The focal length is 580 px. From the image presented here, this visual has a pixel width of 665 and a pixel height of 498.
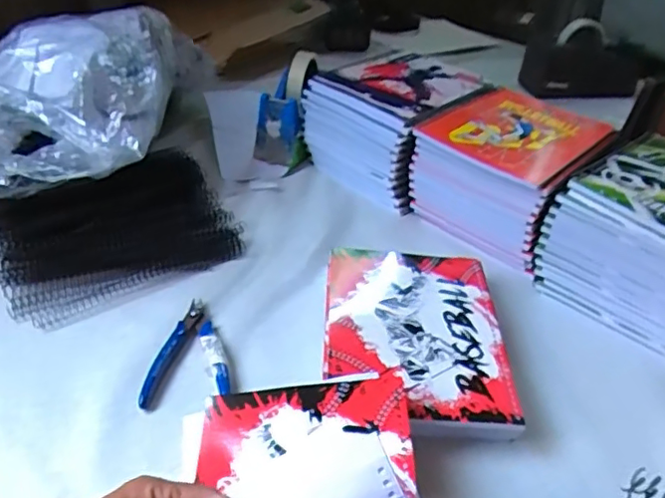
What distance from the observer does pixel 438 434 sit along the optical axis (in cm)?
42.4

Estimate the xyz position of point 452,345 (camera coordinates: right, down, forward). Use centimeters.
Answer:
(10.0, 8.0, 48.1)

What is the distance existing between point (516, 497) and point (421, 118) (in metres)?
0.401

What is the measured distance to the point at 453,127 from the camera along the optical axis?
63.3cm

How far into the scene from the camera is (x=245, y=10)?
39.96 inches

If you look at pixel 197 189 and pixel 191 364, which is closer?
pixel 191 364

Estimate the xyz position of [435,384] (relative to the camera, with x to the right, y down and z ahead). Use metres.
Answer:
(0.080, 0.105, 0.446)

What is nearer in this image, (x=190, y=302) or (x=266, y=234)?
(x=190, y=302)

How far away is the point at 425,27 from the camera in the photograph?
4.035ft

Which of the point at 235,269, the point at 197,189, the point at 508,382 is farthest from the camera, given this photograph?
the point at 197,189

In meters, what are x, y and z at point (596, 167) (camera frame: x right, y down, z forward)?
(0.264, -0.081, 0.577)

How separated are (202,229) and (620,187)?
42.1 cm

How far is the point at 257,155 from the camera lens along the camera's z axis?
75.0cm

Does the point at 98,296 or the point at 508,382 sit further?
the point at 98,296

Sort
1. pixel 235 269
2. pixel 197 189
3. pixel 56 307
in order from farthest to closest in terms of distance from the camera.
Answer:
pixel 197 189 → pixel 235 269 → pixel 56 307

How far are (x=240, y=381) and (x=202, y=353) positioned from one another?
4.2 centimetres

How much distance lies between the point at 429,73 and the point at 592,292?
354mm

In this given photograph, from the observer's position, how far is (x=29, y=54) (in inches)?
22.51

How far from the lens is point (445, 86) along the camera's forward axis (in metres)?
0.713

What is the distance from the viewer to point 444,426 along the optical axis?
16.59 inches

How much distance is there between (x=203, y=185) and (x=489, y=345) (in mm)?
363

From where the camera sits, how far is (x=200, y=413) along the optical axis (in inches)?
16.64

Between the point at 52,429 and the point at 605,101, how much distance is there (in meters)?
1.050
